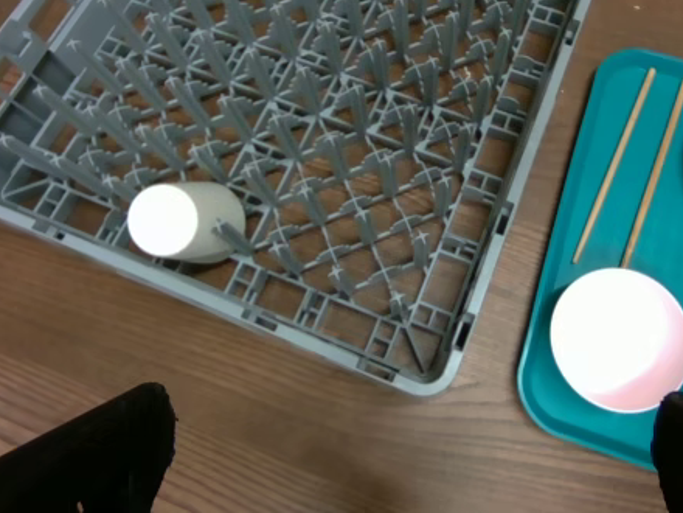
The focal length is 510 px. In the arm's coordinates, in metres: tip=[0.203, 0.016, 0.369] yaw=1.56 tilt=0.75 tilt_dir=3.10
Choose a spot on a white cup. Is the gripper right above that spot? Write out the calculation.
White cup: at (177, 210)
Going straight down, the gripper lands at: (401, 395)
Gap right in the image ≈ -0.177 m
Gap up in the image ≈ 0.135 m
Image right, in the arm's axes = (cos(yaw), sin(yaw)) = (cos(1.56), sin(1.56)) = (0.011, 1.000)
Image up, in the arm's axes = (-sin(yaw), cos(yaw)) = (-1.000, 0.011)
Move = gap right × image right + gap up × image up = -0.177 × (0.011, 1.000) + 0.135 × (-1.000, 0.011) = (-0.137, -0.176) m
Goal = tip + move = (0.203, 0.016) + (-0.137, -0.176) = (0.066, -0.160) m
Distance to move = √((-0.137)² + (-0.176)²) = 0.223 m
Lined up (within 0.02 m)? 0.223 ≥ 0.02, so no
